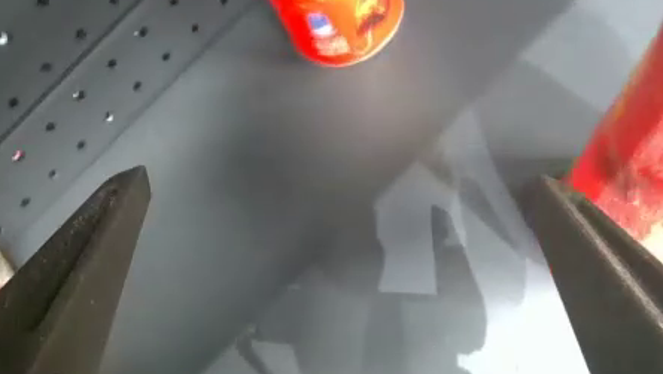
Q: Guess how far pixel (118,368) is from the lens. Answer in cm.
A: ~21.8 centimetres
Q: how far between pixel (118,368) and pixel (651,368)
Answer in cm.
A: ~21.2 centimetres
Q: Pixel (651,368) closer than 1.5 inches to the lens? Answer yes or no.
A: No
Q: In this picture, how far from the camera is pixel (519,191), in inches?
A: ~8.4 inches
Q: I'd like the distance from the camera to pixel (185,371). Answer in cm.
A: ~21.0 centimetres
